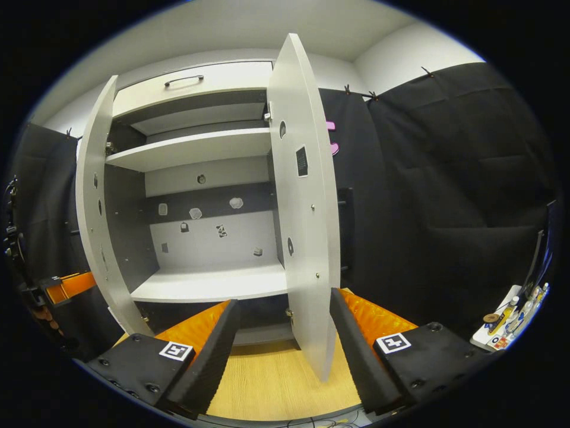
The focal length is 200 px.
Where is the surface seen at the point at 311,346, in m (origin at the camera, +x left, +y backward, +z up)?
(-0.058, -0.301, -0.310)

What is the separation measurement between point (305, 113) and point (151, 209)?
705mm

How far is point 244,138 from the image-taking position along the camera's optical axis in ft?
1.52

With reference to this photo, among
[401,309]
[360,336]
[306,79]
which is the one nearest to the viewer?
[360,336]

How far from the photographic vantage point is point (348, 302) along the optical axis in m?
0.12

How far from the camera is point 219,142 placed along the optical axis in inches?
17.92

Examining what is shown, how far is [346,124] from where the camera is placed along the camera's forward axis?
36.13 inches

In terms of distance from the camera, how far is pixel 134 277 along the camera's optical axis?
1.415 feet

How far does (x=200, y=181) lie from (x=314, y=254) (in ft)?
1.97

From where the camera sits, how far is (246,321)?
1.873 ft

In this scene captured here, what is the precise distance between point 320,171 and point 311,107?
3.37 inches

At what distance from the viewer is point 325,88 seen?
2.980ft

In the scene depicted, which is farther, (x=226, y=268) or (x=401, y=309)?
(x=401, y=309)

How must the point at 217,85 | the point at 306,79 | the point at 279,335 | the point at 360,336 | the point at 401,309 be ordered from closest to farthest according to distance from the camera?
the point at 360,336
the point at 306,79
the point at 217,85
the point at 279,335
the point at 401,309

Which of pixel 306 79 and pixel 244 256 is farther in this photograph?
pixel 244 256

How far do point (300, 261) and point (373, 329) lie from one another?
0.768 feet

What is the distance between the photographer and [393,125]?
2.926 ft

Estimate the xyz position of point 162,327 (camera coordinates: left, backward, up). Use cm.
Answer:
(43.4, -45.0, -45.4)

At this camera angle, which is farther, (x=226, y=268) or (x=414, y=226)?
(x=414, y=226)

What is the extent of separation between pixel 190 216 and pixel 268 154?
403 millimetres

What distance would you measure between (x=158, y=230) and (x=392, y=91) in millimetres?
1524

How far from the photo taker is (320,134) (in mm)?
184

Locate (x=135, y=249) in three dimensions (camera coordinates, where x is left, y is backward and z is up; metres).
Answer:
(0.503, -0.482, -0.132)
